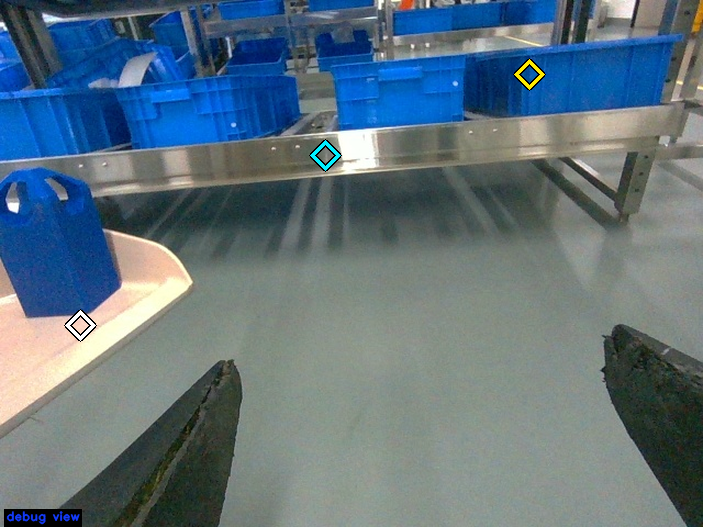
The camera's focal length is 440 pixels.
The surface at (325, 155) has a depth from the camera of 1.10 m.
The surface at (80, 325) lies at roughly 0.30 m from the camera.
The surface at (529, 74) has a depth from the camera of 1.05 m.
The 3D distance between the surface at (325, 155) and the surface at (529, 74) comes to 0.53 m.
